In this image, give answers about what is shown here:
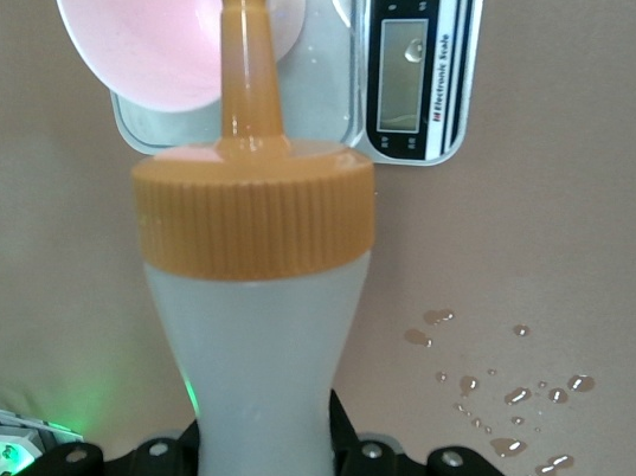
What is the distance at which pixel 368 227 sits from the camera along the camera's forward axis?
0.876 ft

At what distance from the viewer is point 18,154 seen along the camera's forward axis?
0.350 metres

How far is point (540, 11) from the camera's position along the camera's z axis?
8.82 inches

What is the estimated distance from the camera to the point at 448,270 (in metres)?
0.293

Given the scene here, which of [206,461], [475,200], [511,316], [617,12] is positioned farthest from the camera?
[511,316]

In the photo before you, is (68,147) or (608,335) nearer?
(608,335)

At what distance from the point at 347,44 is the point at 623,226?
180 millimetres

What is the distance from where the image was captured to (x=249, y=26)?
0.402 feet

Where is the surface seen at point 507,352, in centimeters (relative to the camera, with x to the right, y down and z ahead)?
(12.7, 7.7, 30.6)

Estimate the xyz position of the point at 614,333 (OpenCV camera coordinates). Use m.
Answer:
(0.182, 0.059, 0.280)

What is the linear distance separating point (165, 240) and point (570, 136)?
234 mm

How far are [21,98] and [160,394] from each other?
0.902 ft

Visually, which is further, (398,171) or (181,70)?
(398,171)

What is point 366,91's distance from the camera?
0.240 m

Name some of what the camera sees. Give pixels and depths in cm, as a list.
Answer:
- squeeze bottle (261, 362): 9.1 cm
- pink cup (167, 31): 18.5 cm

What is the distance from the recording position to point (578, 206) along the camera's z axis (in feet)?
0.840

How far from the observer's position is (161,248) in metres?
0.082

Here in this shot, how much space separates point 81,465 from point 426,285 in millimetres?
236
